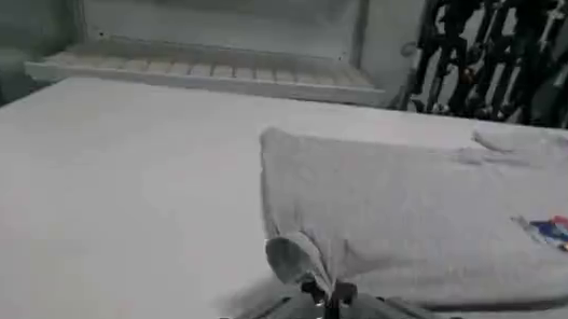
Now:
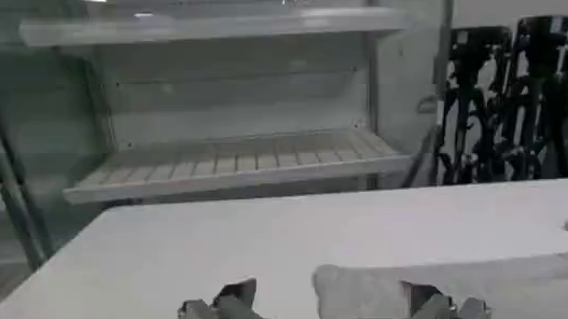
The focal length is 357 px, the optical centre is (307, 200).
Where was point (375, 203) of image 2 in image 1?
[340, 113]
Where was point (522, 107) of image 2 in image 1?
[501, 64]
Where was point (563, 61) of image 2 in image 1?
[549, 30]
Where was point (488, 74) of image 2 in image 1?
[475, 26]
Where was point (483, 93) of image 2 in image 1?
[467, 42]
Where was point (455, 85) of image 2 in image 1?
[442, 31]
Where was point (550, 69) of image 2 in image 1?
[534, 33]
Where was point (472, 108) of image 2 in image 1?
[453, 55]
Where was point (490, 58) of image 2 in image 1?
[480, 8]
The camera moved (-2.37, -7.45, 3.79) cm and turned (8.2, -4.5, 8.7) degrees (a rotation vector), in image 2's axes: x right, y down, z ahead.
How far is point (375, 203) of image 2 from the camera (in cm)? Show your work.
Match in image 1: (340, 113)
Lens distortion: small
Without the rotation = (340, 113) rotated by (-8.2, 4.5, -8.7) degrees = (358, 159)
Shift in y = 159 − 203 = -44 px
Pixels from centre = 159 − 200 = -41 px
Depth = (focal length × move down − pixels from centre × move ahead) ÷ shift = (357 × (-7.45) − (-41) × 3.79) ÷ (-44) = (-2659.65 − (-155.39)) ÷ (-44) = -2504.26 ÷ (-44) = 56.9 cm
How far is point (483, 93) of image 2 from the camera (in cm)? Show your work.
Match in image 1: (467, 42)
Lens distortion: small
Without the rotation = (467, 42) rotated by (-8.2, 4.5, -8.7) degrees = (470, 72)
Shift in y = 72 − 93 = -21 px
Pixels from centre = 72 − 200 = -128 px
Depth = (focal length × move down − pixels from centre × move ahead) ÷ shift = (357 × (-7.45) − (-128) × 3.79) ÷ (-21) = (-2659.65 − (-485.12)) ÷ (-21) = -2174.53 ÷ (-21) = 103.5 cm
